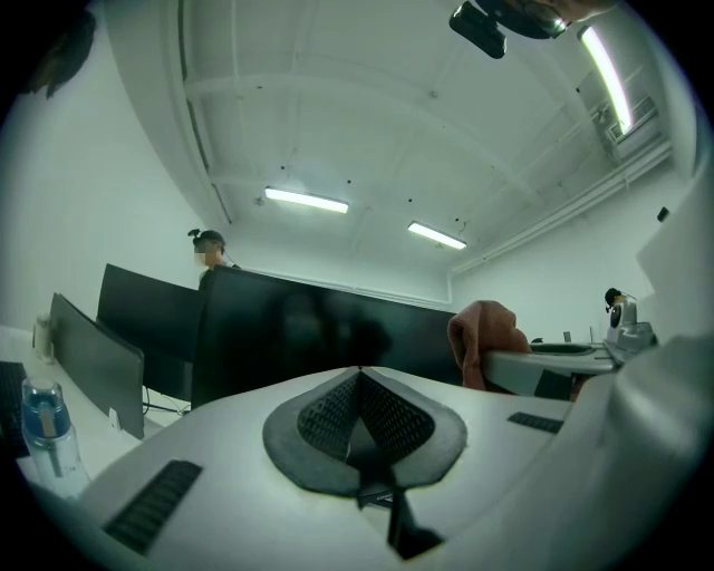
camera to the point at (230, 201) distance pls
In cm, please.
268.8 cm
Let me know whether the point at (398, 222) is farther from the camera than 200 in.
no
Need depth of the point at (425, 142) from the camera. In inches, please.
66.9 in
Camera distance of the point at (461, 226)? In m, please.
2.976 m
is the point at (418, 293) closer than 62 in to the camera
no
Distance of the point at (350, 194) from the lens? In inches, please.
103.4 in
